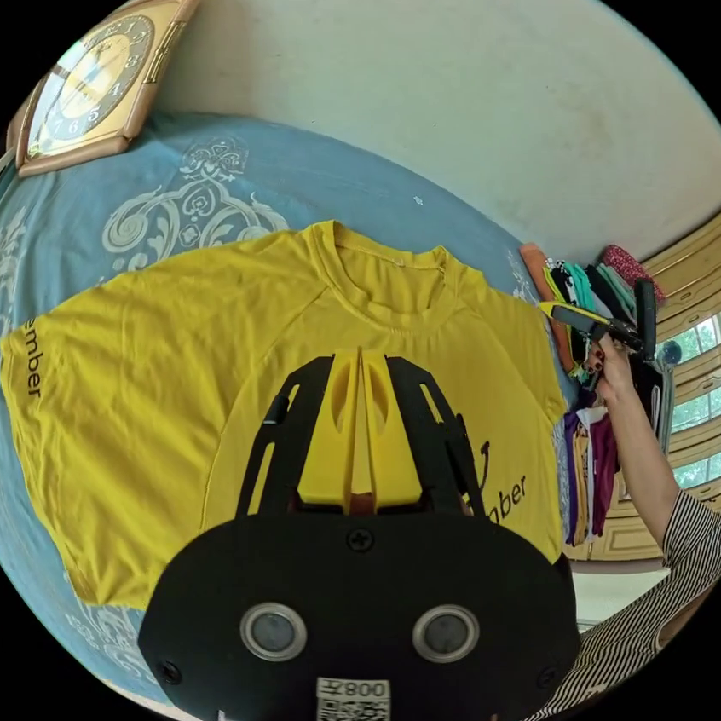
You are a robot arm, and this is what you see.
deeper of the point at (250, 412) and the point at (396, 234): the point at (396, 234)
far object the point at (475, 532) vs the point at (304, 176): the point at (304, 176)
additional distance the point at (567, 283) beyond the point at (282, 285): 293 mm
distance camera to the point at (473, 416): 342 mm
